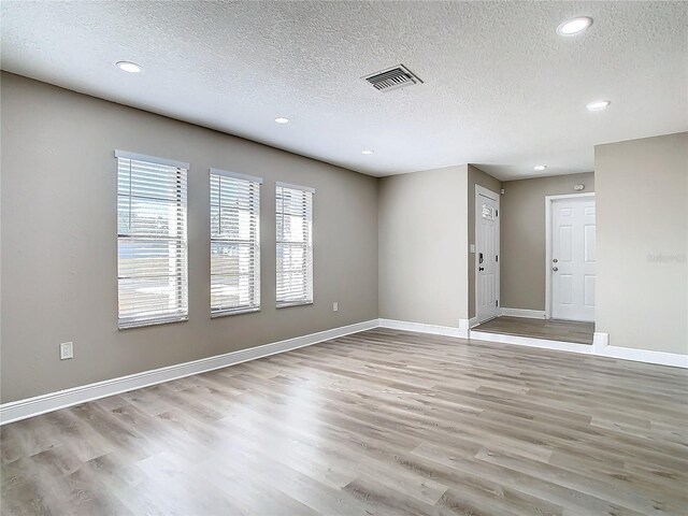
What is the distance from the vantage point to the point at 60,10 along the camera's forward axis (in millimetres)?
2129

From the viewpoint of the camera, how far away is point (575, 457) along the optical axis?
2.31 meters

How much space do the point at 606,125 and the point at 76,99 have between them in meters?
5.03

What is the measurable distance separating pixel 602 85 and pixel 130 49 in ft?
11.5

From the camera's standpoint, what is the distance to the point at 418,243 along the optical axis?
20.4 ft

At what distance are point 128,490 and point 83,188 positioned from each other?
8.01 feet

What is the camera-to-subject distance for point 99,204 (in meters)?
3.32

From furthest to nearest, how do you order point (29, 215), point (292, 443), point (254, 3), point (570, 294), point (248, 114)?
point (570, 294) > point (248, 114) > point (29, 215) > point (292, 443) > point (254, 3)

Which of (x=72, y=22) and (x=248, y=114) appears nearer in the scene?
(x=72, y=22)

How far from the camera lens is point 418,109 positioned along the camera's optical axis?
3.54 meters

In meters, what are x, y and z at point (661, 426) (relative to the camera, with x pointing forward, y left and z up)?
(2.74, -2.27, -1.20)

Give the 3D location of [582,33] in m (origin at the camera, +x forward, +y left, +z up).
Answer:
(2.34, -1.45, 1.37)

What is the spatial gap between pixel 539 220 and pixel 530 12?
17.5 ft

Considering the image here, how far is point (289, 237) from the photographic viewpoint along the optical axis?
5.11 m

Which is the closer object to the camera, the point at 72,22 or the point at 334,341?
the point at 72,22

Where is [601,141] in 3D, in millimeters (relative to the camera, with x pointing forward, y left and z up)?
(4543, -3052, 1383)

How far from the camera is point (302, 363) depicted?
4359mm

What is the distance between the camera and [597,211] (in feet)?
15.4

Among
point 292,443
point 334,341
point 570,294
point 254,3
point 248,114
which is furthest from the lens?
point 570,294

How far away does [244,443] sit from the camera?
8.18 ft

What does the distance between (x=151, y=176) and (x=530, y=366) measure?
4.42 m

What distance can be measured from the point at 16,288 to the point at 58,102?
151 cm

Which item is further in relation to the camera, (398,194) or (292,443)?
(398,194)
